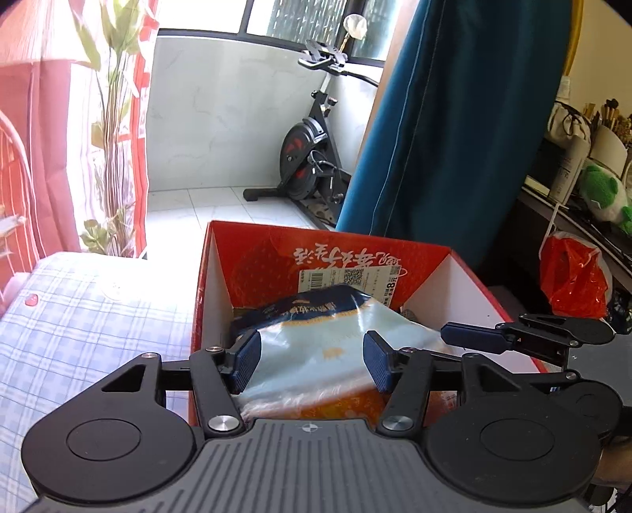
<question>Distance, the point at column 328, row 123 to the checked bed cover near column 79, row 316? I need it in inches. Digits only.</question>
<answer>58.3</answer>
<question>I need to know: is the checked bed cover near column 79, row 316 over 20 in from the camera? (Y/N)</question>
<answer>N.</answer>
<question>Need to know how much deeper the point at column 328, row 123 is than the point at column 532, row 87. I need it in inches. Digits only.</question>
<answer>45.4</answer>
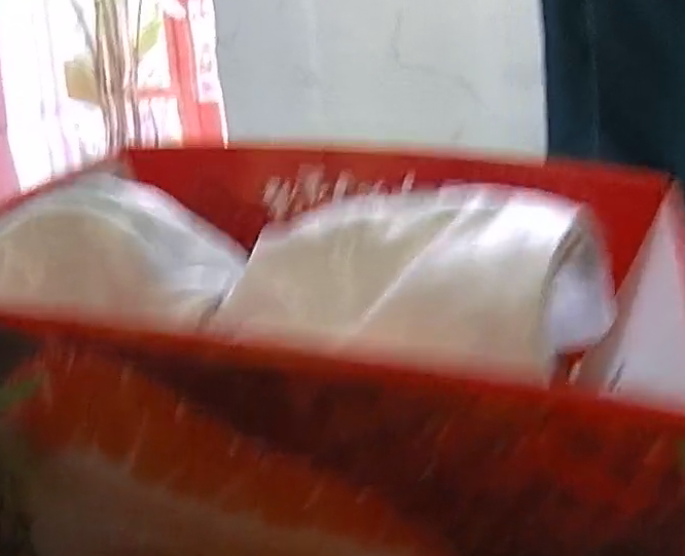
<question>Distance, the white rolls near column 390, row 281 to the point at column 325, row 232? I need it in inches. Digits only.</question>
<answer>1.4</answer>
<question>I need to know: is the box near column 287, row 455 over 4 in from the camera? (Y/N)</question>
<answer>Y.</answer>
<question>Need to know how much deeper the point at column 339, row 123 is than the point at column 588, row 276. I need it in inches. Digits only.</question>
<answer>72.9</answer>
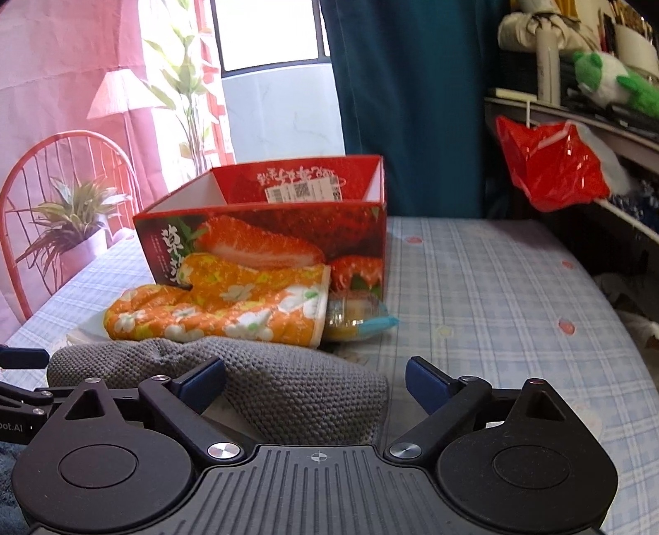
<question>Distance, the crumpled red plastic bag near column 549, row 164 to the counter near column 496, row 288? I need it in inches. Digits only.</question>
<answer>7.4</answer>
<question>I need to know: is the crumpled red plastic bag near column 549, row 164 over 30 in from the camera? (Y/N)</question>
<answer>N.</answer>
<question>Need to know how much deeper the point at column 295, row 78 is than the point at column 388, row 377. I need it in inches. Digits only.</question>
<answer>60.8</answer>
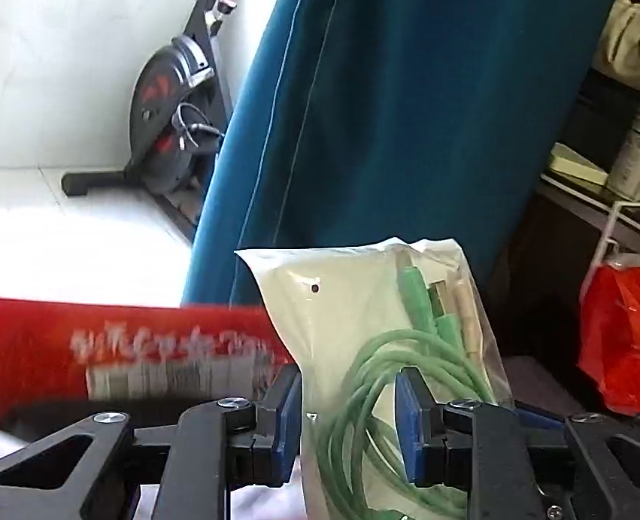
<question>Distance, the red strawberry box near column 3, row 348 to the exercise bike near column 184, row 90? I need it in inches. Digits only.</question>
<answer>53.6</answer>
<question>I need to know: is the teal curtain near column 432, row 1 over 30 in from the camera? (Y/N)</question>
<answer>N.</answer>
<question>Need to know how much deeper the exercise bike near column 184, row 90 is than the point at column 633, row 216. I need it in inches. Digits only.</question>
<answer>40.9</answer>
